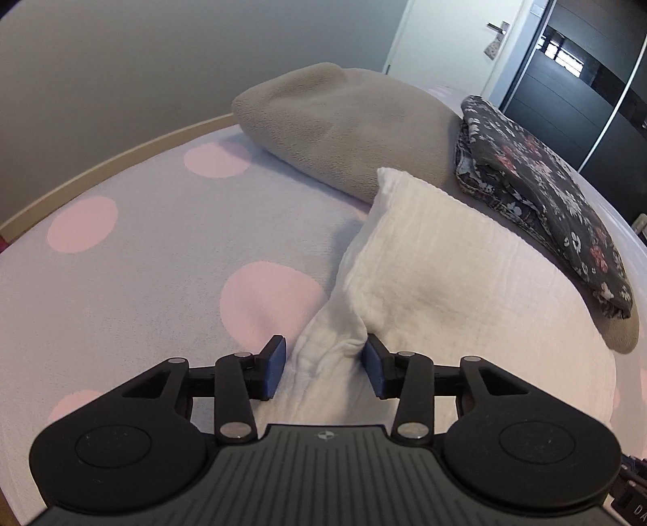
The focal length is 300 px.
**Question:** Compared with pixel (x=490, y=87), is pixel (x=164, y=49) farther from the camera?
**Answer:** no

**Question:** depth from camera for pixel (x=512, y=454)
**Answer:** 4.5 centimeters

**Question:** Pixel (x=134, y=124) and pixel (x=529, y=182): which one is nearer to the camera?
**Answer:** pixel (x=529, y=182)

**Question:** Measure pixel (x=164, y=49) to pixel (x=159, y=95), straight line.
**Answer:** 19.3 centimeters

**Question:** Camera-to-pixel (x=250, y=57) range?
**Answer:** 111.5 centimeters

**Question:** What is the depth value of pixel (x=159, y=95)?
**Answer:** 89.5 centimeters

